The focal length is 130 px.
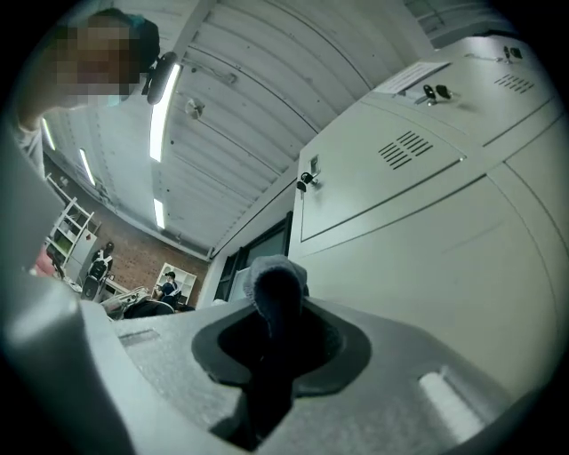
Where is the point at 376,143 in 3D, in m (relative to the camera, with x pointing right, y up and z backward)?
(0.162, 0.150, -0.187)

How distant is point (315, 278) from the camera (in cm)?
17.4

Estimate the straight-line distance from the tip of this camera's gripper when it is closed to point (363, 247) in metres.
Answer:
0.107

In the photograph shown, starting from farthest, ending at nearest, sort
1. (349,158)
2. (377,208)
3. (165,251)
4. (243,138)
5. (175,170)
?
(165,251)
(175,170)
(243,138)
(349,158)
(377,208)

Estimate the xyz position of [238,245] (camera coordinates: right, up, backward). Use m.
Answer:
(-1.085, -0.410, -3.032)

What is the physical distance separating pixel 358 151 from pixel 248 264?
2768 millimetres

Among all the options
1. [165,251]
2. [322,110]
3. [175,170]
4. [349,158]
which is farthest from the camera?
[165,251]

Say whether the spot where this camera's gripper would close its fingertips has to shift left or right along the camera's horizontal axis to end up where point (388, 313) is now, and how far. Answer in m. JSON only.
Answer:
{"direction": "right", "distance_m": 0.096}

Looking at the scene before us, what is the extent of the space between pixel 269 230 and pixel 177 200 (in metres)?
2.154

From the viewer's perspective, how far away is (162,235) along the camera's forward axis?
10.513 ft

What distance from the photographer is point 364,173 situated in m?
0.187

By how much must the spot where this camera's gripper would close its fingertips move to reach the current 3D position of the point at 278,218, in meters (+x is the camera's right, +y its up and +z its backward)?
(-0.092, 0.210, -1.971)

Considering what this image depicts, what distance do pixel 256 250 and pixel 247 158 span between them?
5.574 ft

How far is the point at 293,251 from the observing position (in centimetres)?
24.0

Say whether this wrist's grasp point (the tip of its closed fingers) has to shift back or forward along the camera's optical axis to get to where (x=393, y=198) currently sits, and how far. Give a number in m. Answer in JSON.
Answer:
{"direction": "forward", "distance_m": 0.025}

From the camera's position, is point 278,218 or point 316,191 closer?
point 316,191

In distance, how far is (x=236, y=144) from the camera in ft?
4.822

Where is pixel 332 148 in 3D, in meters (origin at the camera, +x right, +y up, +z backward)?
(0.121, 0.205, -0.306)

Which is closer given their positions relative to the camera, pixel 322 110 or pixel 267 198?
pixel 322 110

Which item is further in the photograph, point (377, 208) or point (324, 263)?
point (324, 263)

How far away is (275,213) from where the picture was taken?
2.007 m

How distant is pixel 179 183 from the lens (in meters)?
2.025

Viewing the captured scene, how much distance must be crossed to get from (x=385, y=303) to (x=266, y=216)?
203.7 cm

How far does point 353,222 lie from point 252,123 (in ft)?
5.454

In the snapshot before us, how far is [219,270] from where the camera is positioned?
11.111 ft

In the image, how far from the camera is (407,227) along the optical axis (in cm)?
10.7

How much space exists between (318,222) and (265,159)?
1.687 m
